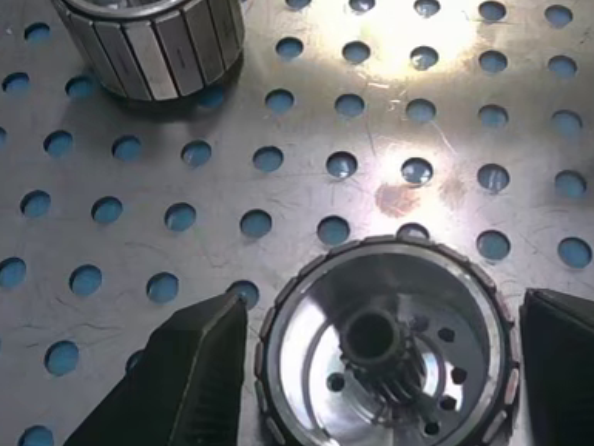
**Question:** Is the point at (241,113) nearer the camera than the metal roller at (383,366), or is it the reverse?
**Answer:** The metal roller at (383,366).

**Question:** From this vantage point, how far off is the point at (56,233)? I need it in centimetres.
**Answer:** Roughly 12.3 cm.

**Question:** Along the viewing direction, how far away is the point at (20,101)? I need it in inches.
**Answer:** Roughly 5.6 in.

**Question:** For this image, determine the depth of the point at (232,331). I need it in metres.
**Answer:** Roughly 0.102 m.

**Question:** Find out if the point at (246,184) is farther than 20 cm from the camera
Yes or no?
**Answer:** No.

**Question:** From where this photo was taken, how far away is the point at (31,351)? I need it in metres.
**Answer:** Roughly 0.111 m.

